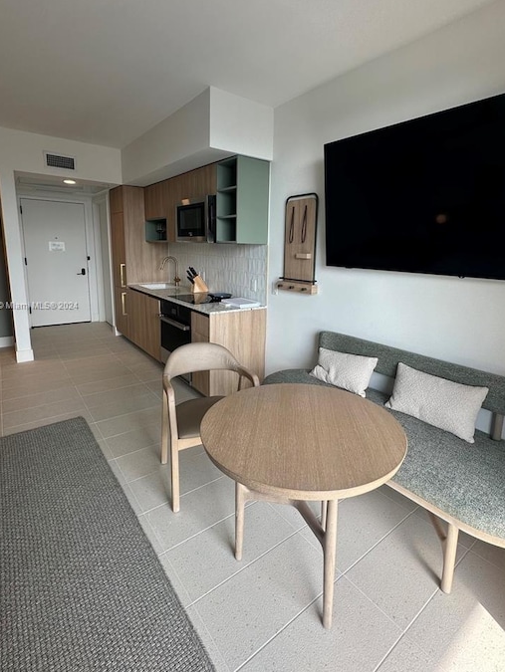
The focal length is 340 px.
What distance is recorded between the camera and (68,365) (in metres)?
4.39

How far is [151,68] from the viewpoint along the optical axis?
232 centimetres

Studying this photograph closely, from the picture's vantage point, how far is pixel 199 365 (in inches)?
88.9

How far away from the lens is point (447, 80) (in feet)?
5.79

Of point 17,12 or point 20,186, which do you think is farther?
point 20,186

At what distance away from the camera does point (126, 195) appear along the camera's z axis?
4.61 meters

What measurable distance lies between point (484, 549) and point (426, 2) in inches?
113

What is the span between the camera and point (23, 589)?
64.9 inches

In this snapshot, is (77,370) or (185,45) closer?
(185,45)

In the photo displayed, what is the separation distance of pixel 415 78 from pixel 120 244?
13.9 ft

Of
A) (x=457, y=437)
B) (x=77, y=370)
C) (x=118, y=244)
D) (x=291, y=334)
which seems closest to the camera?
(x=457, y=437)

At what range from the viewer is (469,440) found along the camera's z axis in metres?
1.77

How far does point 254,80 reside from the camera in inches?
95.3

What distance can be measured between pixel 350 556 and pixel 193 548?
80cm

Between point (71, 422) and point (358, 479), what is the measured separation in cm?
265

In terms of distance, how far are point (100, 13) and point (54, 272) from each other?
505 centimetres

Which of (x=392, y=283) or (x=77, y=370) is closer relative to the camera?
(x=392, y=283)

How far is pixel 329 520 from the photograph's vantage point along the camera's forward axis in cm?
137

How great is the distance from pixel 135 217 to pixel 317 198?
310cm

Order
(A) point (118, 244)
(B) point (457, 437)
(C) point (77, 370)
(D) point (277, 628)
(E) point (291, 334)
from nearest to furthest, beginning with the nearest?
(D) point (277, 628) < (B) point (457, 437) < (E) point (291, 334) < (C) point (77, 370) < (A) point (118, 244)

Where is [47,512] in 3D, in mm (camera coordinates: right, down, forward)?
(-1158, 983, 2079)

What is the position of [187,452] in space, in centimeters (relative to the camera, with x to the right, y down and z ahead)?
(-48, 86, 266)

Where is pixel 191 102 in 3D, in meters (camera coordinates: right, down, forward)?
(-0.53, -2.08, 2.83)
